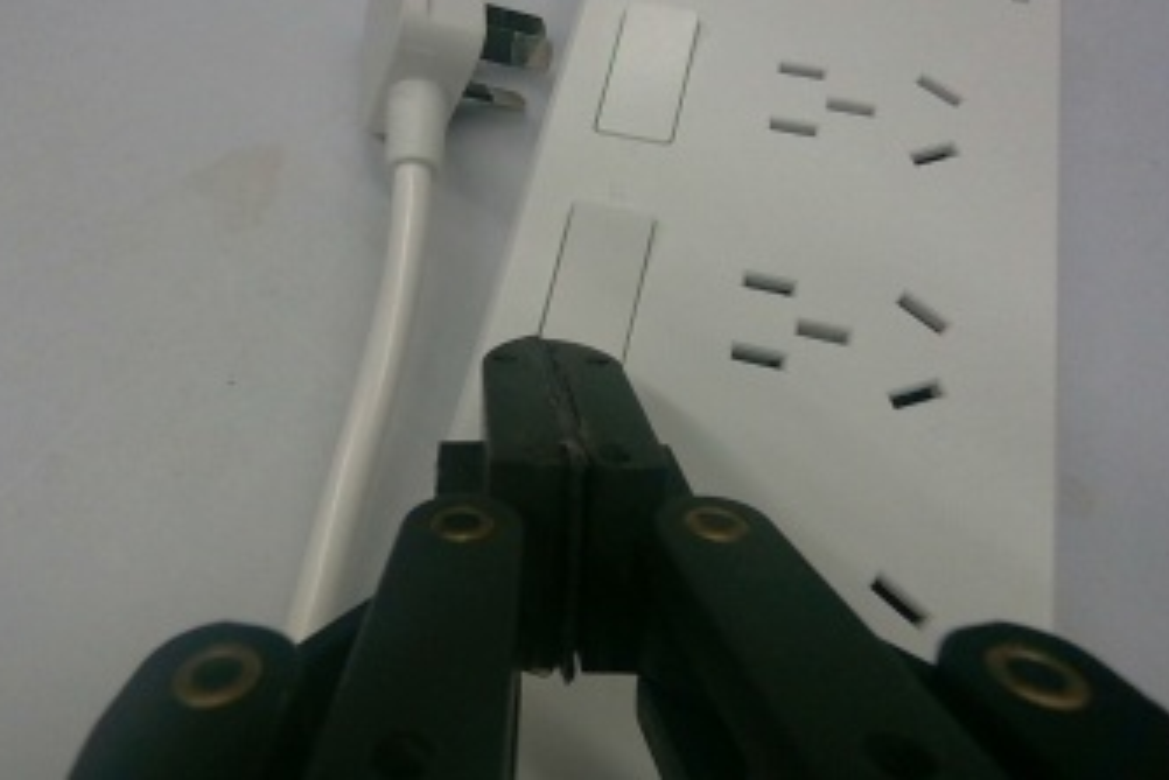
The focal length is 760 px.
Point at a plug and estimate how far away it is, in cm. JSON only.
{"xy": [435, 29], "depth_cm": 13.5}
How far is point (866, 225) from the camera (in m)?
0.12
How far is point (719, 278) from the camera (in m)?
0.12
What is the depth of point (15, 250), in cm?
16.4
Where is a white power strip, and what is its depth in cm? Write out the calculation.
Position in the image: (785, 229)
Endpoints: (502, 293), (1052, 297)
Apparent size = √((1052 - 502)² + (297 - 293)²) = 550 px
True size ≈ 8.5 cm
Distance = focal length · true size / apparent size = 760 · 8.5 / 550 = 11.7 cm
